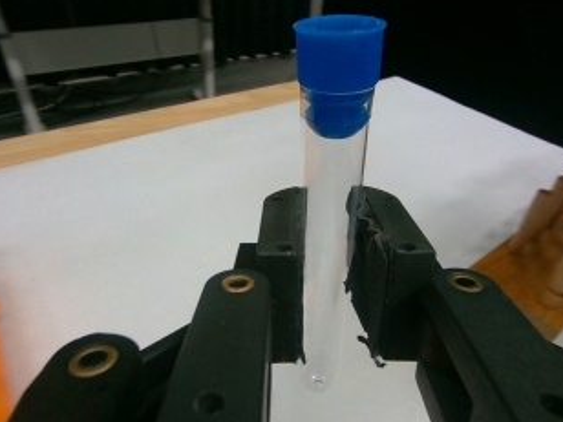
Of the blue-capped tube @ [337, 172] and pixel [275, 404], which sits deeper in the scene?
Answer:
It would be pixel [275, 404].
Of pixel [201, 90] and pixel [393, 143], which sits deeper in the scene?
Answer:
It would be pixel [201, 90].
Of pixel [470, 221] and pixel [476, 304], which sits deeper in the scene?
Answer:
It would be pixel [470, 221].
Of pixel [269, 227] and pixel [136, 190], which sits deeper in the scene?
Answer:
It would be pixel [136, 190].
